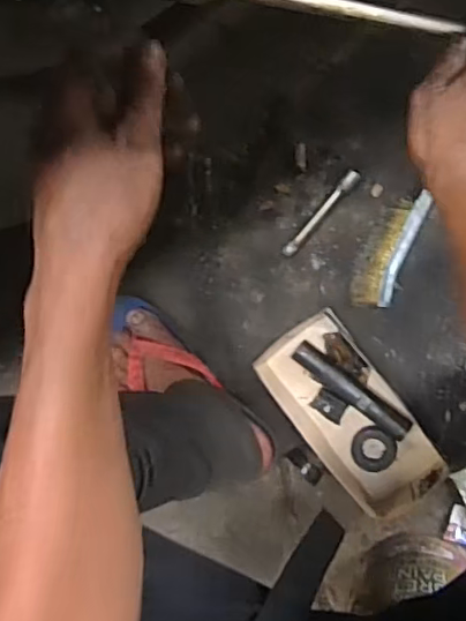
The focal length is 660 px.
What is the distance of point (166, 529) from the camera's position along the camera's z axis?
0.796 metres

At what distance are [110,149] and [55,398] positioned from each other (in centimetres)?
12.7

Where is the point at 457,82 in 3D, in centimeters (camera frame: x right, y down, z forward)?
(17.4, -17.7, 49.1)

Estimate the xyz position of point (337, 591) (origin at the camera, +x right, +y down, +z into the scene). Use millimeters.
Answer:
(125, 331, 778)

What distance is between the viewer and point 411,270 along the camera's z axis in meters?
0.733

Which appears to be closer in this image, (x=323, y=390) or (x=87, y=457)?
(x=87, y=457)

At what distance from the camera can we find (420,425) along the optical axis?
0.712 metres

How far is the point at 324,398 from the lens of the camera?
2.515 ft

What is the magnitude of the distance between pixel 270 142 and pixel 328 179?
8.0 cm

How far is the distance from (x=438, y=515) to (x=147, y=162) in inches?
22.52

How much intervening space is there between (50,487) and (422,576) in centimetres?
45.7

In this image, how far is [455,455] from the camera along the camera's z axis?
725 millimetres

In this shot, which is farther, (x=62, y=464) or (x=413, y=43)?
(x=413, y=43)

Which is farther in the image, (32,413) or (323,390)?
(323,390)

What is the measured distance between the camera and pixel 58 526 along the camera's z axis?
34.0 centimetres

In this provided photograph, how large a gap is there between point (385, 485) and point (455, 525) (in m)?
0.089

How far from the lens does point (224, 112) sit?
76.3cm

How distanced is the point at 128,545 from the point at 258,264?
1.491 ft

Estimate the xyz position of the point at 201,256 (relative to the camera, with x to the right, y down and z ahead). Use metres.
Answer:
(-0.035, -0.064, 0.794)

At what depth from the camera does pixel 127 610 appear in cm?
36.2

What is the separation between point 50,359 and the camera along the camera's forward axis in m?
0.340
